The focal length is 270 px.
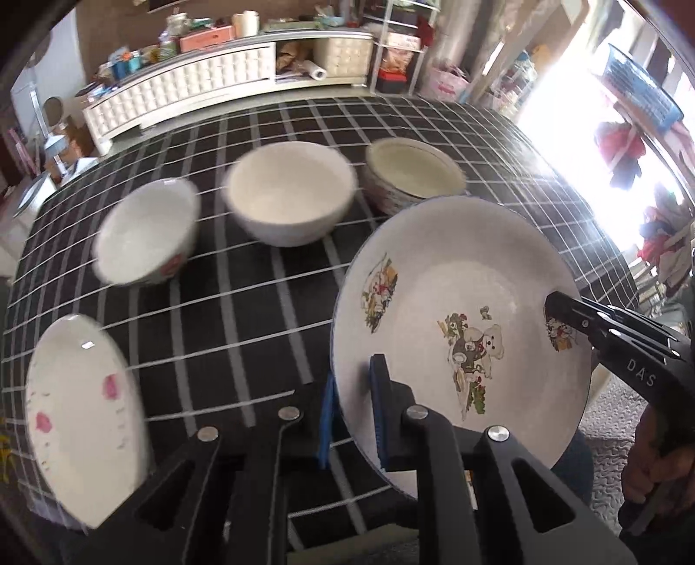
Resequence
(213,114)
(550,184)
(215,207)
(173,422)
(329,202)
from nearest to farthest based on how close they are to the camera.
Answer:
(173,422) → (329,202) → (215,207) → (550,184) → (213,114)

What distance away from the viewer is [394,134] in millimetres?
355

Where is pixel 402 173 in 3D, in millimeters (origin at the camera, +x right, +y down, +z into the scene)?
(51, -117, 245)

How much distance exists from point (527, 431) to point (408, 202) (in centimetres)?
19.9

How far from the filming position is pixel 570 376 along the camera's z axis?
0.434ft

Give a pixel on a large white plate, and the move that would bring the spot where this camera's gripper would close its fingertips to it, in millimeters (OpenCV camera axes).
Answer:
(460,312), offset (66, -22, 22)

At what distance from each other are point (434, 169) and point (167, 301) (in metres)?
0.294

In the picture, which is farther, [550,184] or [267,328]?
[550,184]

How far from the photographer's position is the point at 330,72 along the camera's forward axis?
1.207 m

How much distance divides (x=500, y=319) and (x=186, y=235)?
0.232 metres

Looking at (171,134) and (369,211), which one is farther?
(171,134)

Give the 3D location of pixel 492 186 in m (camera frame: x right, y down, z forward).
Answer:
(0.208, -0.154, 0.332)

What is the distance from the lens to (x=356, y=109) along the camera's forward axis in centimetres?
38.3

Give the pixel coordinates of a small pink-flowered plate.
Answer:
(83, 417)

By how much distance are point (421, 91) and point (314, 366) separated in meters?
1.930

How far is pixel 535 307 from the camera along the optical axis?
0.155 m

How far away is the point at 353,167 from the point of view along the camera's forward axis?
0.303m

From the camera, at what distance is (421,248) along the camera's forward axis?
0.145 m

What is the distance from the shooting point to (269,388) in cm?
18.2
